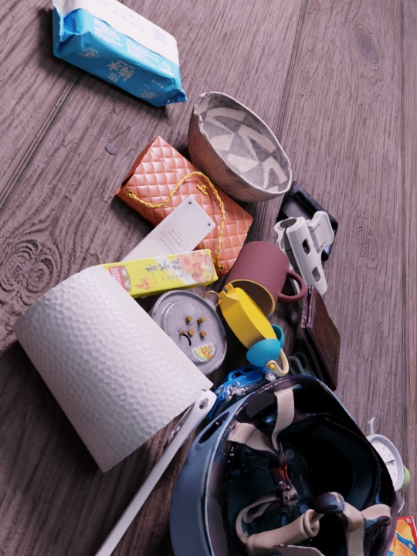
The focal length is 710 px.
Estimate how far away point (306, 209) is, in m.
1.13
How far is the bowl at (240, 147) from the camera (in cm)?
102.2
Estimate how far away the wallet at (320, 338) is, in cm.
98.1
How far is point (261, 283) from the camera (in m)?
0.90
